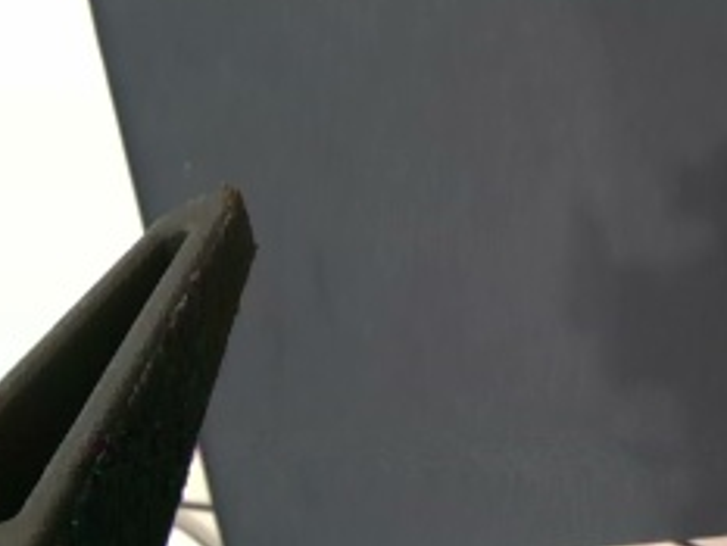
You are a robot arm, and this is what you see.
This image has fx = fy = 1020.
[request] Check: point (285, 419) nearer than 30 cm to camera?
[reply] No.
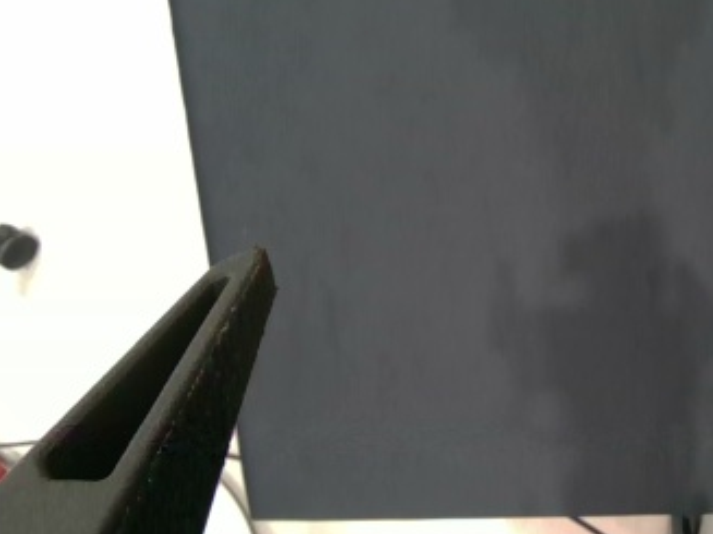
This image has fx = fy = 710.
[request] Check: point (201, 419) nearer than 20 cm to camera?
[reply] Yes.
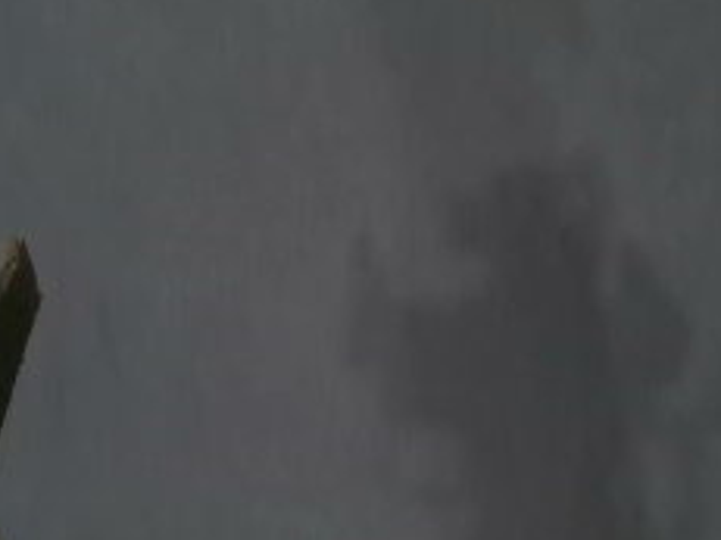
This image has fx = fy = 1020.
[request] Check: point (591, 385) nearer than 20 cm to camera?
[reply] No.
